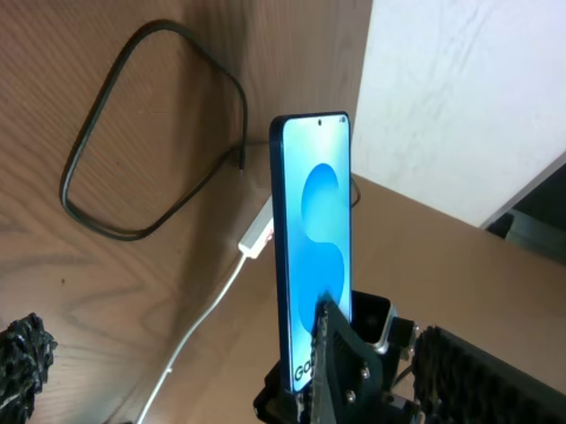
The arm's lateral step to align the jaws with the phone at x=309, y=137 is 4.1 cm right.
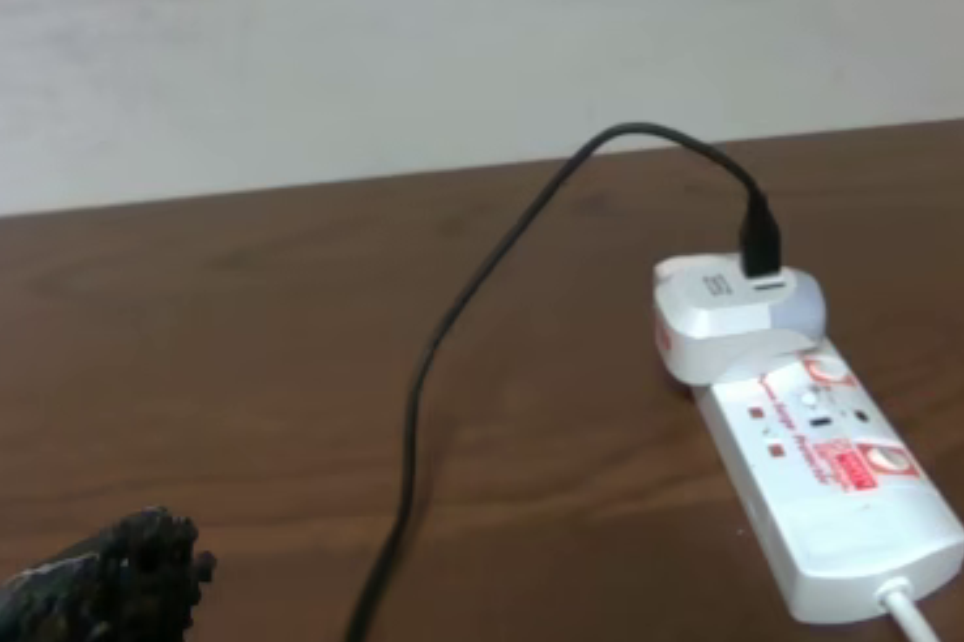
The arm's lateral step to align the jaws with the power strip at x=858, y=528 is 8.7 cm right.
